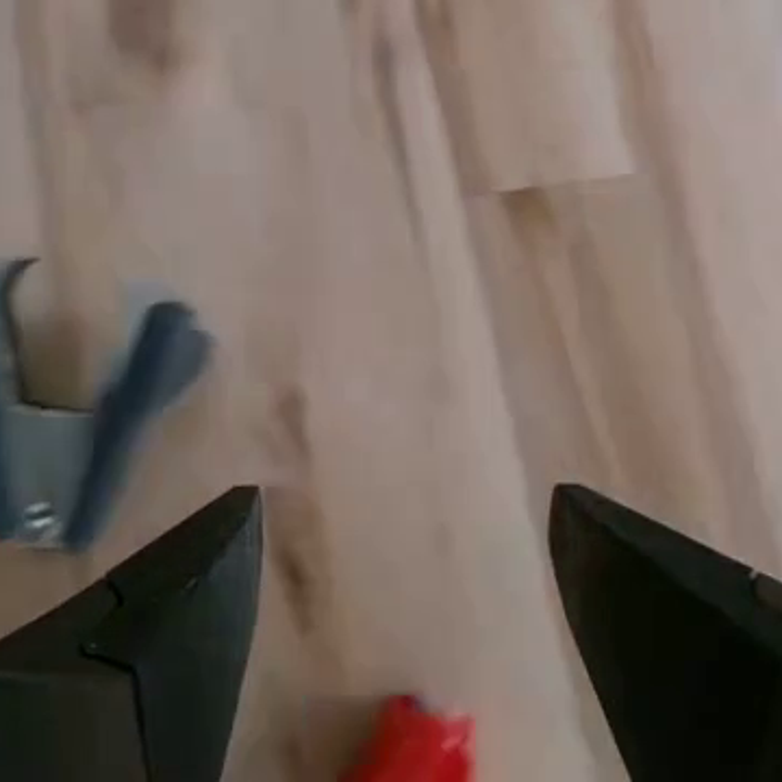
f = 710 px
With x set to the staple remover's center column, would img[:, :x] contain the red stapler's center?
No

Would choosing the red stapler be an error if the request was for whichever of the red stapler and the staple remover is further left in the image?
Yes

